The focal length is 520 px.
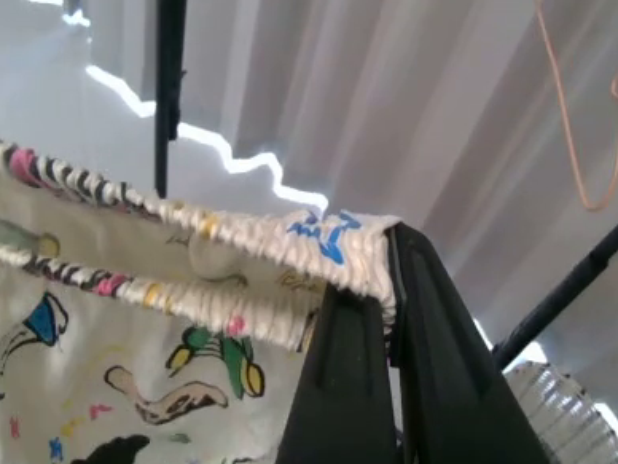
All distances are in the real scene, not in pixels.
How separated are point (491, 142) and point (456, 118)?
0.278 feet

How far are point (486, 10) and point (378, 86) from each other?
274 millimetres

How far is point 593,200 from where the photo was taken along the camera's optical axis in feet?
3.008

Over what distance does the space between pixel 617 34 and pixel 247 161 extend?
993mm

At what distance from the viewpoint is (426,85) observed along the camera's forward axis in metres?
1.033

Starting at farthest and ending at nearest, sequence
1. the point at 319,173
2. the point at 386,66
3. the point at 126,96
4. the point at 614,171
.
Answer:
the point at 126,96 → the point at 319,173 → the point at 386,66 → the point at 614,171

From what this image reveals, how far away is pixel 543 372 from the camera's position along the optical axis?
0.856 m

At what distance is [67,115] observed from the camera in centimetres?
161.1

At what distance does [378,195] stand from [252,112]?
439mm

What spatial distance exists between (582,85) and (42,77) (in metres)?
1.574

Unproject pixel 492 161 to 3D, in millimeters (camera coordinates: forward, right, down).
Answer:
(1028, 372, -142)

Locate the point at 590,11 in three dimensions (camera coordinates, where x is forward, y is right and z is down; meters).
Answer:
(0.810, 0.452, -0.354)

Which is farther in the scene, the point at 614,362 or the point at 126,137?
the point at 126,137

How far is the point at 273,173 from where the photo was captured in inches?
58.39

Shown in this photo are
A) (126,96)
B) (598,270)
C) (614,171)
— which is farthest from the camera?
(126,96)

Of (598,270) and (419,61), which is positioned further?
(419,61)

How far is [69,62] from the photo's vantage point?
174.3 centimetres

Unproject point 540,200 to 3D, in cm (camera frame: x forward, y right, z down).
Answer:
(97.9, 45.0, -6.2)

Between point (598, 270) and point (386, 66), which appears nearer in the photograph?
point (598, 270)

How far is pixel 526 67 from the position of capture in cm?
90.7

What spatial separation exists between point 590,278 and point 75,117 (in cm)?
151.6

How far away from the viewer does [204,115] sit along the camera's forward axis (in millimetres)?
1536

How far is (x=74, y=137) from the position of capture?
1.563 meters
